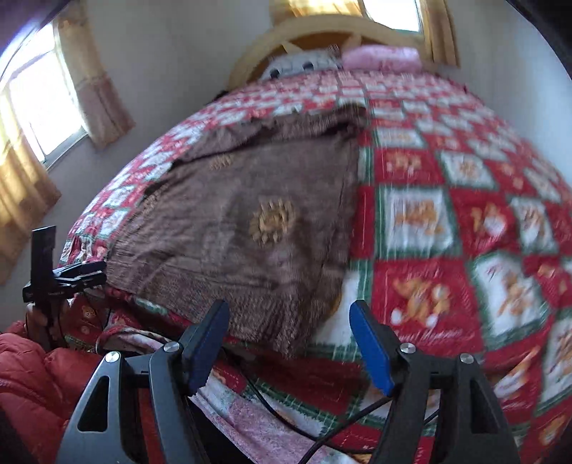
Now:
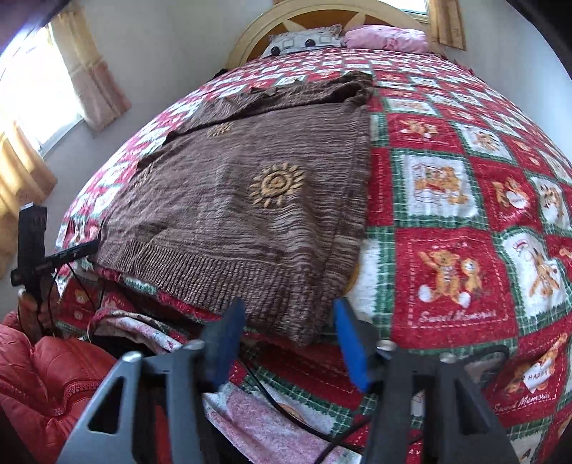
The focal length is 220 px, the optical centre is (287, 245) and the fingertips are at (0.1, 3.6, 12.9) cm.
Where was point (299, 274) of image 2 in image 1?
[290, 302]
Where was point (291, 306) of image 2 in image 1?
[283, 327]
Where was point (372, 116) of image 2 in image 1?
[361, 151]
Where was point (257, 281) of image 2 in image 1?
[256, 307]
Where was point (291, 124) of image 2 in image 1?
[287, 160]
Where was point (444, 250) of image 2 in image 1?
[418, 278]
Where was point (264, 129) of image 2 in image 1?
[262, 164]
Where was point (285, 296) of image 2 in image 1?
[279, 319]
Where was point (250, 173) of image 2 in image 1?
[249, 209]
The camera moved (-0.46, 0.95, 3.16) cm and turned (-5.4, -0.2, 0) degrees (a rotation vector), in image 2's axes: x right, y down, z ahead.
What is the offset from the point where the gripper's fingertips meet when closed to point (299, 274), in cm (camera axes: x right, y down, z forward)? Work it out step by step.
Same point in image 1: (290, 302)
Lens distortion: small
Without the rotation = (290, 302) rotated by (5.4, 0.2, 0) degrees = (291, 280)
Disparity in x = 291 - 299 = -8 px, too small to triangulate
Depth ~ 13.1 cm
Right of the camera = (x - centre x) * depth / focal length = (299 - 287) * 13.1 / 220 = 0.7 cm
Down from the camera = (y - centre y) * depth / focal length = (274 - 245) * 13.1 / 220 = 1.7 cm
From the fingertips = (right, down, depth) - fingertips = (0.7, 1.7, 13.1) - (0.1, 3.6, 12.9) = (0.6, -1.9, 0.2) cm
If I closed now, would that point be between the fingertips? maybe
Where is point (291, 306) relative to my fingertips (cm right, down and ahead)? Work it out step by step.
Same point in image 1: (283, 327)
Lens distortion: small
Without the rotation = (283, 327) rotated by (5.4, 0.2, 0) degrees = (284, 304)
Disparity in x = 284 - 291 = -7 px, too small to triangulate
Depth ~ 12.6 cm
Right of the camera = (x - centre x) * depth / focal length = (291 - 287) * 12.6 / 220 = 0.2 cm
Down from the camera = (y - centre y) * depth / focal length = (306 - 245) * 12.6 / 220 = 3.5 cm
From the fingertips = (right, down, depth) - fingertips = (0.2, 3.5, 12.6) - (0.1, 3.6, 12.9) = (0.1, -0.1, -0.3) cm
If I closed now, would that point be between the fingertips? yes
